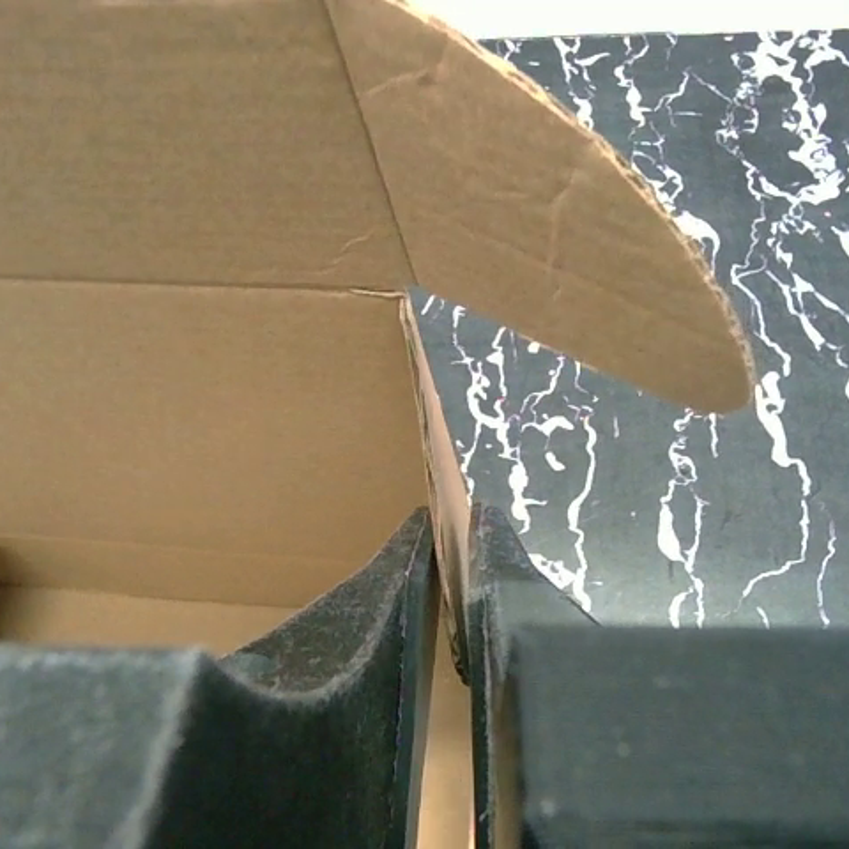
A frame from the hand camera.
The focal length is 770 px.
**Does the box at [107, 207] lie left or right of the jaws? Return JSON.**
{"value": "left"}

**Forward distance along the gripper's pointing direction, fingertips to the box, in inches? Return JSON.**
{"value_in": 1.1}

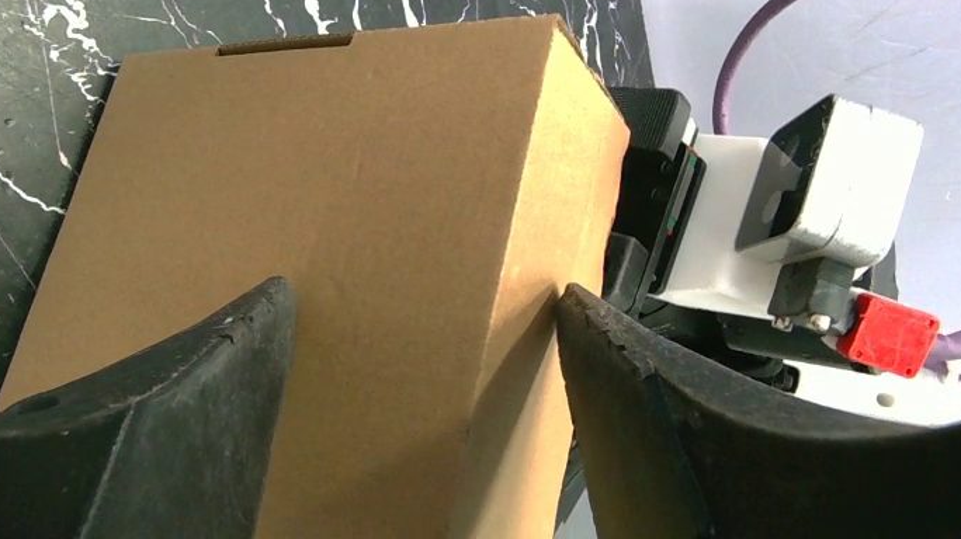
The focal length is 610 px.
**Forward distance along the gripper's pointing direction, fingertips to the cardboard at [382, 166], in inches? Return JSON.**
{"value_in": 0.8}

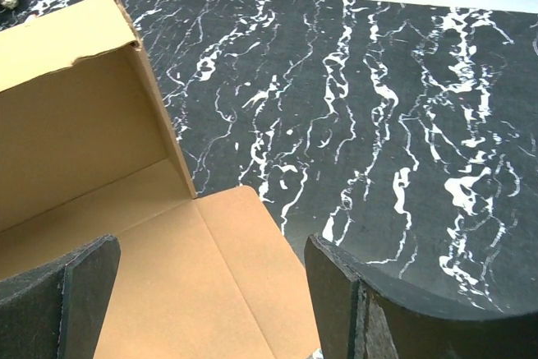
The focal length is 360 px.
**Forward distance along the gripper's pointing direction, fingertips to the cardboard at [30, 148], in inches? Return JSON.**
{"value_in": 5.1}

